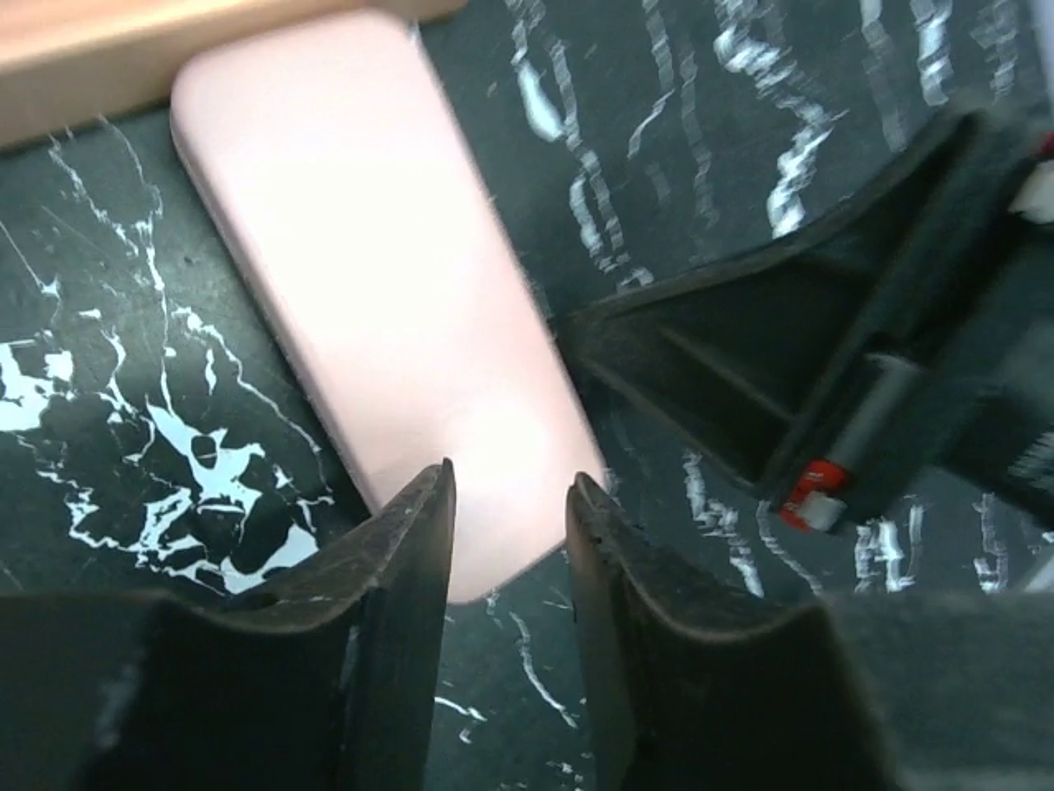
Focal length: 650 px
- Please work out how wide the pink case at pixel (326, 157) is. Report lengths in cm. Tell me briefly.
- About 7 cm across.
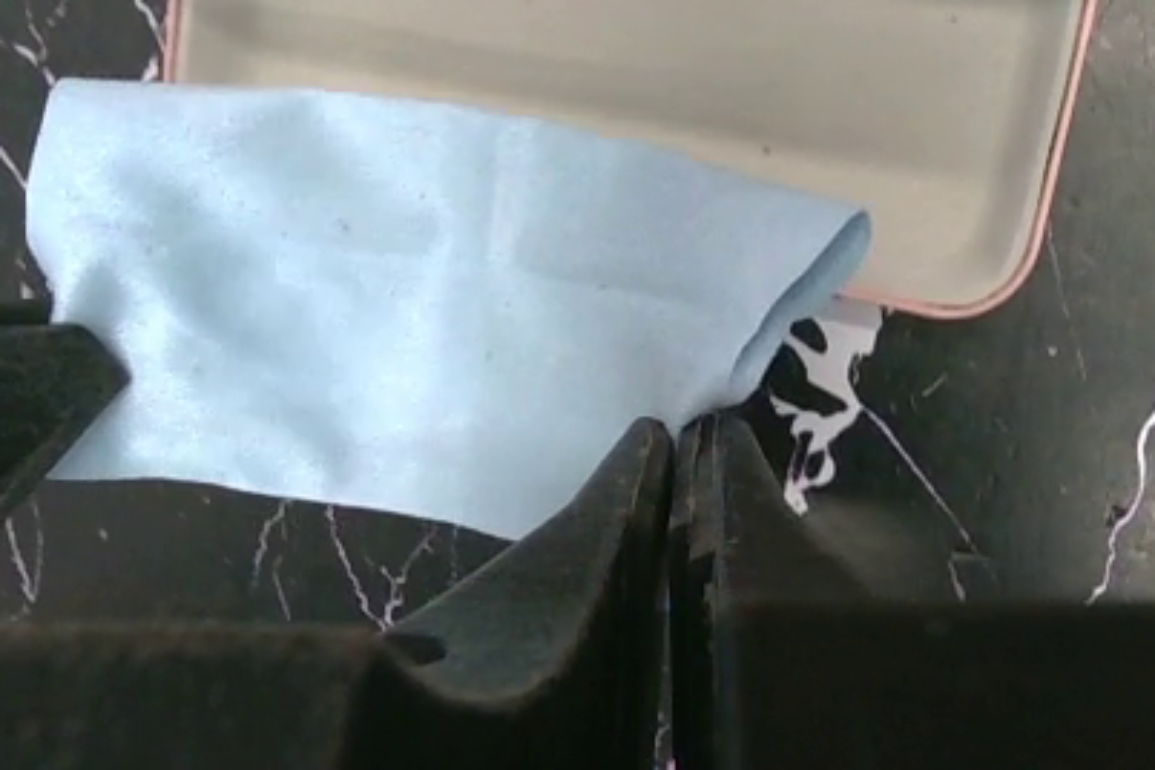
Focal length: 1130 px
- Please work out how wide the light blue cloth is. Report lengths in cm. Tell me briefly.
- About 6 cm across.
